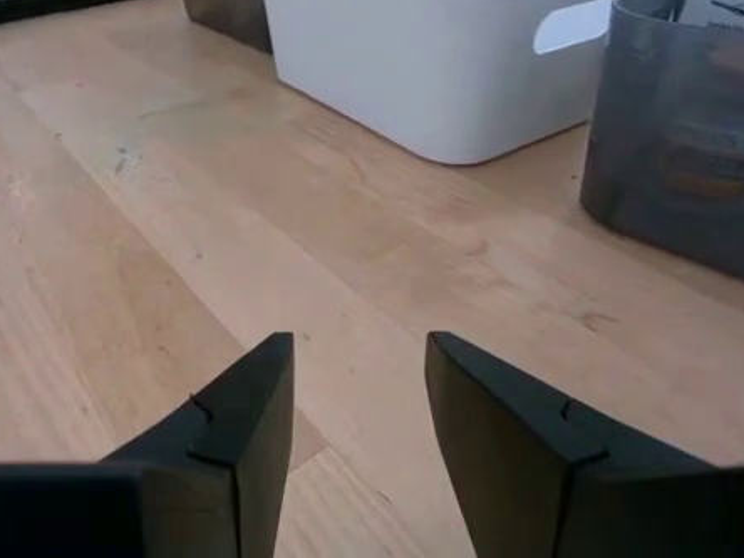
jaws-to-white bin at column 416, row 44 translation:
3.9 cm to the right, 6.1 cm up and 16.9 cm forward.
